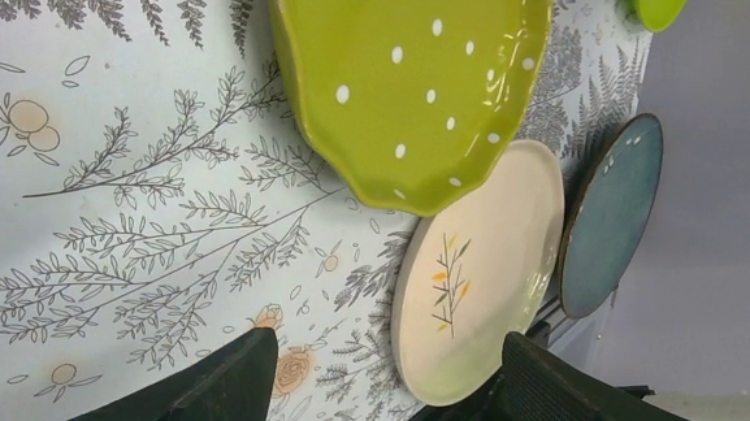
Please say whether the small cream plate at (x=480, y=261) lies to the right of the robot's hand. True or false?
True.
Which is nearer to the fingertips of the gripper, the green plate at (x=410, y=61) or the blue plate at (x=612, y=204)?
The nearer one: the green plate.
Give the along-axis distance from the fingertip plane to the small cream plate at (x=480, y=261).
Close to 16.9 cm.
